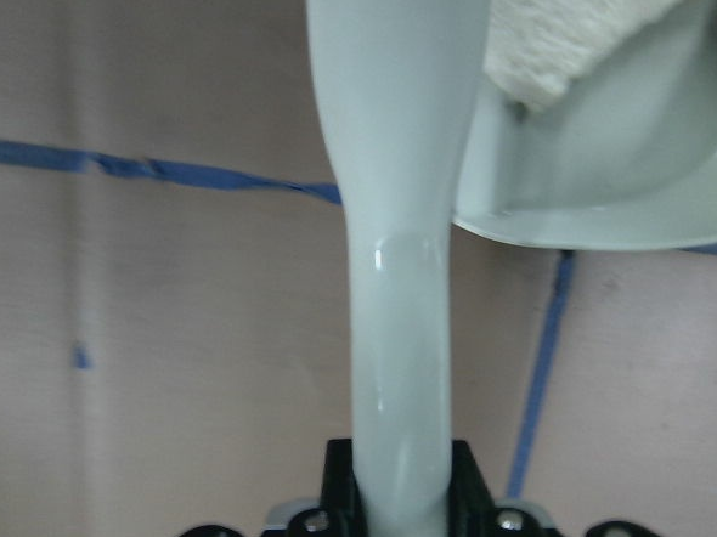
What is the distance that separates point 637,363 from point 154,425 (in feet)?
0.952

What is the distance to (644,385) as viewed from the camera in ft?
1.114

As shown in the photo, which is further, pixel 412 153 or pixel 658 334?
pixel 658 334

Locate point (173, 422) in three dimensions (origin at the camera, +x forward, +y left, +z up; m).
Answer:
(0.336, 0.111, -0.092)

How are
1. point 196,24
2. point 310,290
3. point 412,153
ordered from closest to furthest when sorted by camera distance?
point 412,153
point 196,24
point 310,290

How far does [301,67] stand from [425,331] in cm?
19.1

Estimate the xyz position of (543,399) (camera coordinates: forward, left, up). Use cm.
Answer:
(34.0, -11.2, -7.9)

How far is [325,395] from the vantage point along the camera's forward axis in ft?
1.098

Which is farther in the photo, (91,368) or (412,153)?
(91,368)

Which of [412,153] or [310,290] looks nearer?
[412,153]

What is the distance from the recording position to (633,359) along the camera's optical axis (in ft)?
1.097

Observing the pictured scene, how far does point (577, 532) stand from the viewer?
0.368 metres

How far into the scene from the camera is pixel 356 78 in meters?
0.136

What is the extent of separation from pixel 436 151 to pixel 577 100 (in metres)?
0.180

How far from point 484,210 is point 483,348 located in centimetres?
8.4

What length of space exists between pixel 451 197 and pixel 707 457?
0.320m

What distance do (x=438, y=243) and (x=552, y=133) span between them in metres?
0.179

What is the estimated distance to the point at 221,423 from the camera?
337mm

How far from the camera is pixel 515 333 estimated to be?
12.87 inches

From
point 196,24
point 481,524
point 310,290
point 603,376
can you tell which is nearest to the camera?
point 481,524

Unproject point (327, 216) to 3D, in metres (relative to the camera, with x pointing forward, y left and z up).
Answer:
(0.304, 0.017, 0.028)

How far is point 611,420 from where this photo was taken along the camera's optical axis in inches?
13.61

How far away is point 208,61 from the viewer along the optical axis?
280 millimetres
